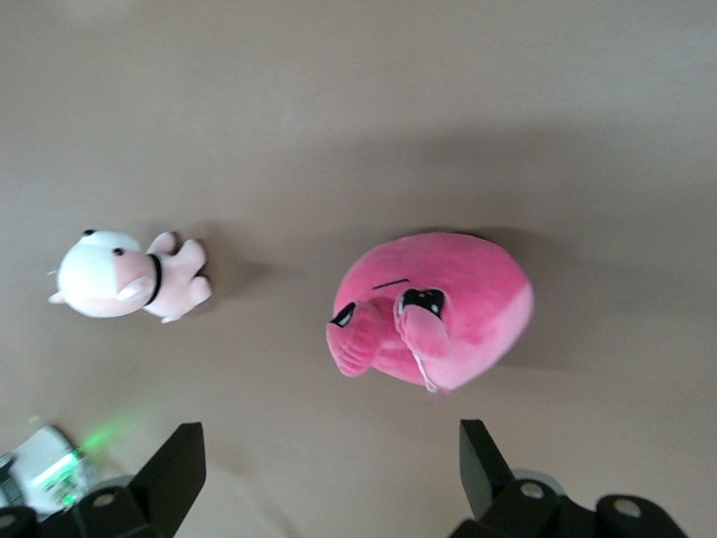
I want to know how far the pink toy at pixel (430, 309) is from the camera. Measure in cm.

Its depth is about 30.9 centimetres.

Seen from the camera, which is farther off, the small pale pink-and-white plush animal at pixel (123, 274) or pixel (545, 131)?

Probably the small pale pink-and-white plush animal at pixel (123, 274).

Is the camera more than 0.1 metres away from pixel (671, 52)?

Yes.

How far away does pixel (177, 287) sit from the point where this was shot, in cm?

It's about 60.4 centimetres away.

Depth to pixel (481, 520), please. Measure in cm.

Estimated at 9.2 centimetres.

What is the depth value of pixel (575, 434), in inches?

18.6 inches.

